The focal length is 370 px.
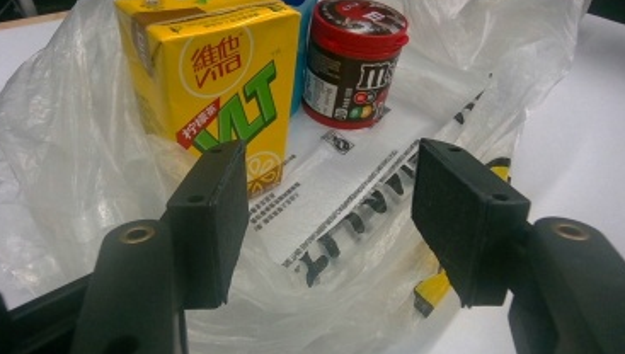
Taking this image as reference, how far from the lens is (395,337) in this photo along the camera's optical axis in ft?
0.530

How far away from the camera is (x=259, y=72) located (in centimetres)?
16.4

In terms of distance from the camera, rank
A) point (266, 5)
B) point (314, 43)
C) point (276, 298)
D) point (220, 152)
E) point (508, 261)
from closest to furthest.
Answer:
1. point (508, 261)
2. point (220, 152)
3. point (276, 298)
4. point (266, 5)
5. point (314, 43)

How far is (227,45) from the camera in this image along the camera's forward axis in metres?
0.144

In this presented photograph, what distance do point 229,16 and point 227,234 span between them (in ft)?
0.318

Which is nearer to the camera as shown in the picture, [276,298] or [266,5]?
[276,298]

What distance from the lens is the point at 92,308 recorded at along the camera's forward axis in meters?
0.056

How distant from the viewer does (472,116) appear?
0.198m

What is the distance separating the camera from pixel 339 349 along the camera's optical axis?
0.154m

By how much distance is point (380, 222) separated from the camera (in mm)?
172

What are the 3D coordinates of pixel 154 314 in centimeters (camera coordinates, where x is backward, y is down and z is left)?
(-5.5, 2.1, 2.4)

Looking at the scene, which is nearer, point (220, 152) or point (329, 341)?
point (220, 152)

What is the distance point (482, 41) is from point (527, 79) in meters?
0.057

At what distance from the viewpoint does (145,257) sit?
6.7cm

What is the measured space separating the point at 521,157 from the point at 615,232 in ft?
0.251

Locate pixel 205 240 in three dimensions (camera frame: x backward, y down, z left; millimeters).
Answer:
(-78, 14, 23)

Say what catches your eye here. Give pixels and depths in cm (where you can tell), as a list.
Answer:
- red lid (360,26): 23.4 cm
- crumpled clear plastic bag (51,169)
- yellow lemon-tea carton (212,68): 14.6 cm

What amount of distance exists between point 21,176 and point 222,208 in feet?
0.193
